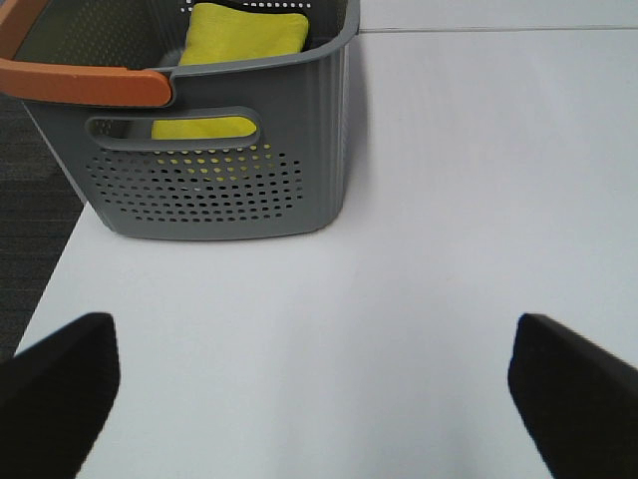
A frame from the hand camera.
**Could you estimate how far the orange handle @ (84, 82) is from the camera?
(A) 11.2 inches
(B) 6.1 inches
(C) 3.4 inches**
A

**Length of the straight line joining the yellow towel @ (235, 39) and the grey basket @ (218, 190)?
(A) 23.3 inches
(B) 5.4 inches
(C) 14.3 inches
(D) 8.8 inches**
D

**Depth estimate for the yellow towel @ (235, 39), please.
(A) 20.3 inches
(B) 14.0 inches**
A

**From the camera's point of view, is the grey basket @ (218, 190) or the spot at pixel (513, 463) farther away?
(A) the grey basket @ (218, 190)
(B) the spot at pixel (513, 463)**
A

**I want to know how far the spot at pixel (21, 70) is from the camera.
(A) 5.0 inches
(B) 16.7 inches
(C) 11.2 inches
(D) 7.5 inches**
C

